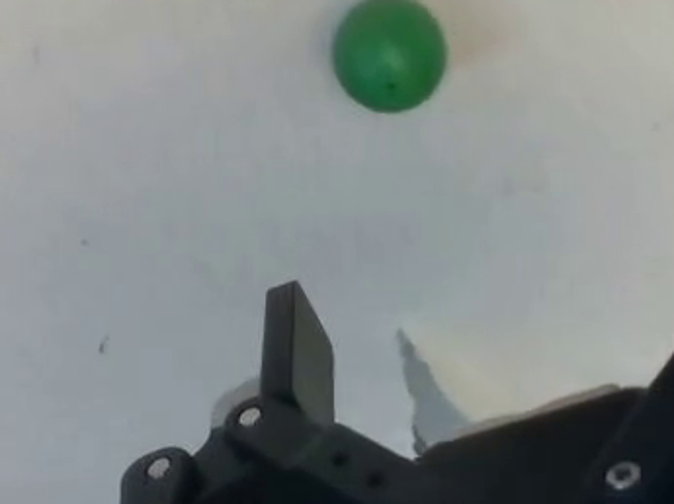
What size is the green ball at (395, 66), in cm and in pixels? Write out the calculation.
True size: about 4.3 cm
Endpoints: (363, 1), (415, 106)
Apparent size = sqrt((415 - 363)^2 + (106 - 1)^2) = 117 px
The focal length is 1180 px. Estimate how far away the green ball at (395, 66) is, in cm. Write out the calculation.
Distance = focal length * true size / apparent size = 1180 * 4.3 / 117 = 43.4 cm
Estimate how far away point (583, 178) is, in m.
0.537
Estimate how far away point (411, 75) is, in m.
0.446
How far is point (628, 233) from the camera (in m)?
0.564
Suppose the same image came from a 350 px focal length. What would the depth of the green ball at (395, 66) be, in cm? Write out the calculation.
Distance = focal length * true size / apparent size = 350 * 4.3 / 117 = 12.9 cm
